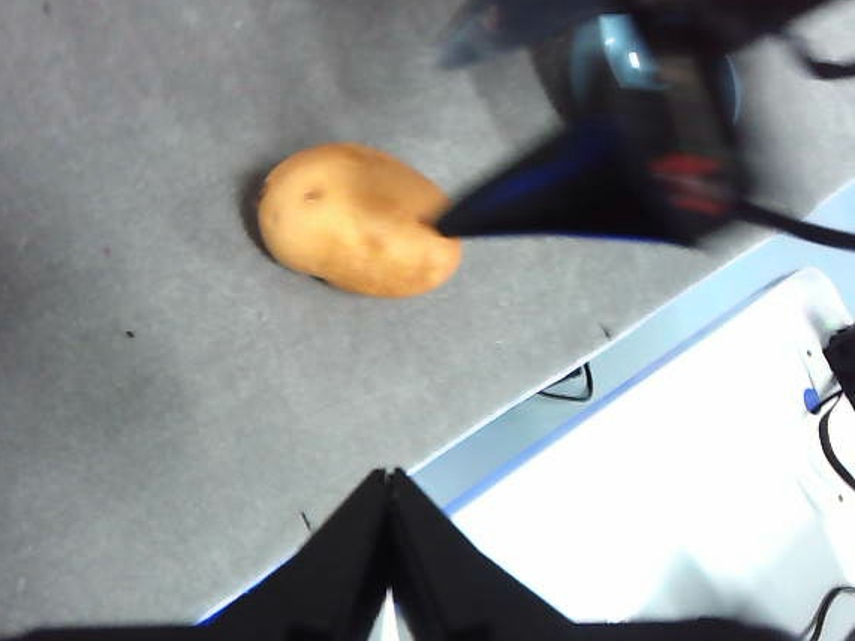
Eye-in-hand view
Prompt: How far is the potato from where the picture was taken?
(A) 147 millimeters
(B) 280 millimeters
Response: B

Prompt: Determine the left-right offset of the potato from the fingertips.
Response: left by 17 millimeters

